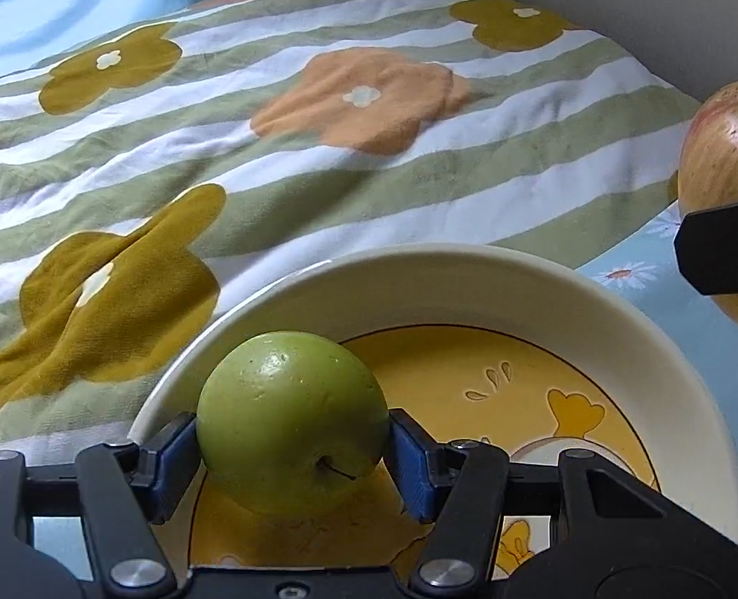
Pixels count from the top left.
> Of the two, the cream bowl at (441, 280) and the green apple at (293, 421), which is closest to the camera? Tell me briefly.
That's the green apple.
> I want to know how far the surface at (364, 88) is from the camera. Tell me briefly.
Close to 26.4 in.
> Straight-line distance, the cream bowl at (441, 280) to the green apple at (293, 421)? Tell me briefly.
My estimate is 3.7 in.
> which of the surface at (10, 235) and the surface at (224, 486) does the camera see from farther away
Tell me briefly.
The surface at (10, 235) is the more distant one.
